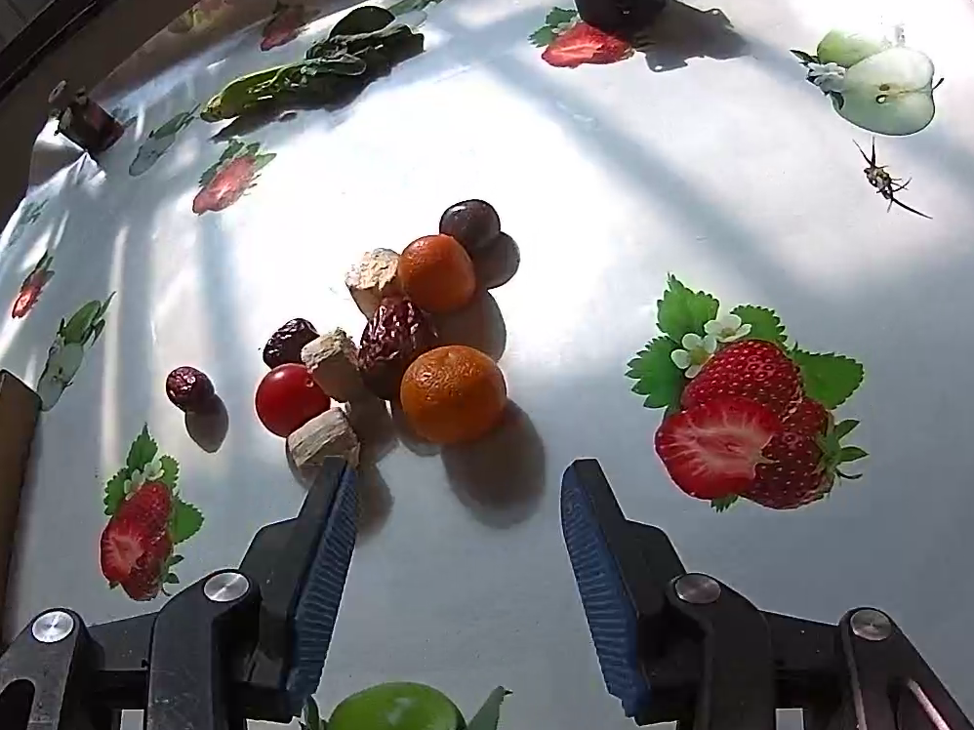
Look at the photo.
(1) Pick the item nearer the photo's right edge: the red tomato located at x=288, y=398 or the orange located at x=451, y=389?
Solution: the orange
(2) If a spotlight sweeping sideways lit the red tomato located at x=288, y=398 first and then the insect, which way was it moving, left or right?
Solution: right
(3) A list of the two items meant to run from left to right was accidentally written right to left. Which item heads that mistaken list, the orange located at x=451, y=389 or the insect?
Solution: the insect
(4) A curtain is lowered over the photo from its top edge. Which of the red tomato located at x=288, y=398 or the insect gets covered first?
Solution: the insect
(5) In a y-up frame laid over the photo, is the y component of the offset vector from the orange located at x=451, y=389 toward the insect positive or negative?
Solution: positive
